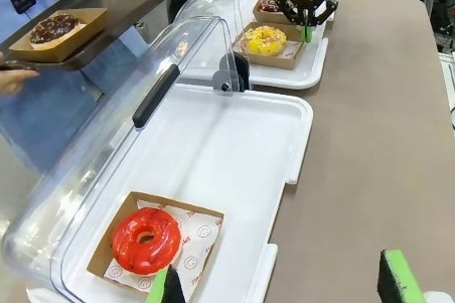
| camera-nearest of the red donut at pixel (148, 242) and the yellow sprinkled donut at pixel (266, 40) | The red donut. |
